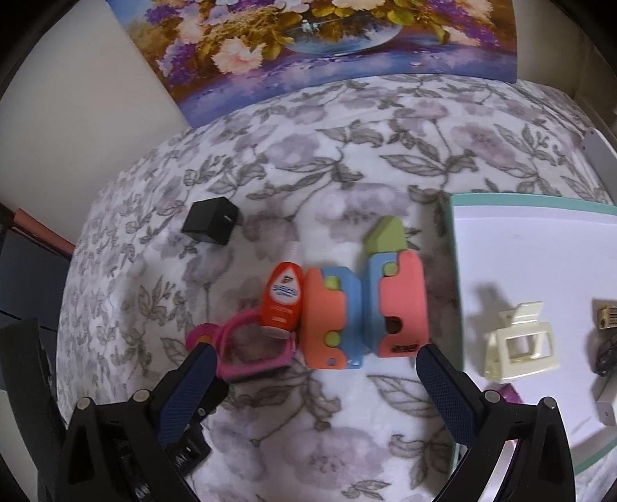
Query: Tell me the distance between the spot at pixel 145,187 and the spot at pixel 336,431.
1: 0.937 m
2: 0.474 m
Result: 2
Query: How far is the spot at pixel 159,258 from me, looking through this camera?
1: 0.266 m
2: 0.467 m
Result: 1
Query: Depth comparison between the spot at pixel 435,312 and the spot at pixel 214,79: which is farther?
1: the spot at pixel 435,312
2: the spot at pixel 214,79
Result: 2
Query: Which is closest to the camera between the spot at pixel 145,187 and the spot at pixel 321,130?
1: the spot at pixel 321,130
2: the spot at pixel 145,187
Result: 1
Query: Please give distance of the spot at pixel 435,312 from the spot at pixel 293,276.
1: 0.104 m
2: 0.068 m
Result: 1
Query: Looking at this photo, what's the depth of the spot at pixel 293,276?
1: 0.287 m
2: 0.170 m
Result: 2
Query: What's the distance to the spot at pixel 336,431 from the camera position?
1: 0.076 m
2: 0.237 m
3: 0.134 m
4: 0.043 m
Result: 3
